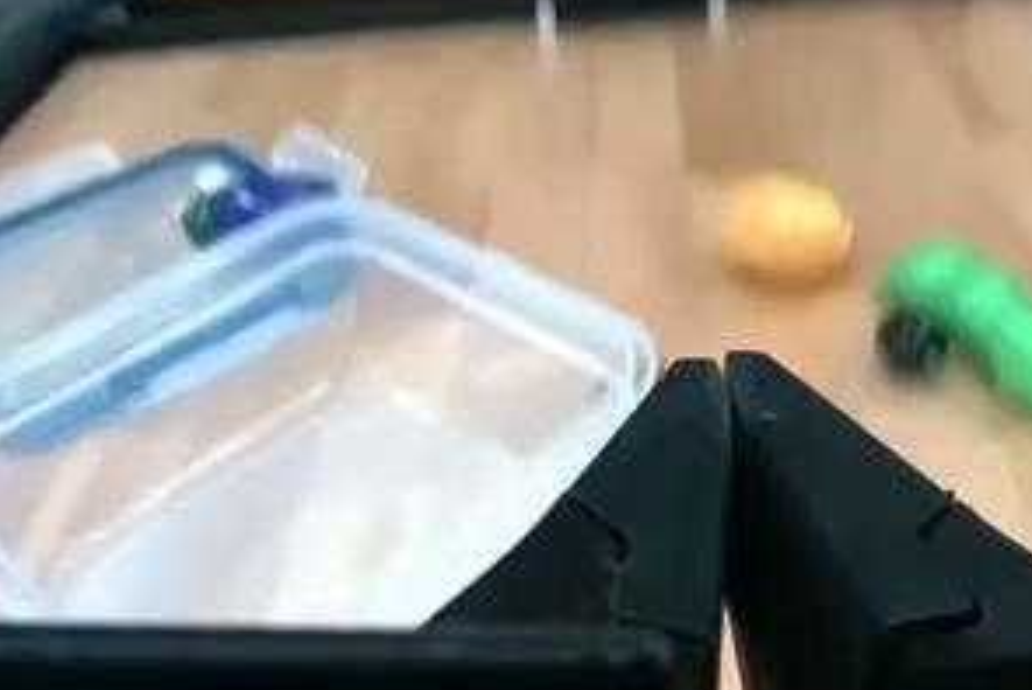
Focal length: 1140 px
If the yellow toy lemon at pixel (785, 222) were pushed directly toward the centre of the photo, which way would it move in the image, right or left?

left

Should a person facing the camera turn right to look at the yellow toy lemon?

no

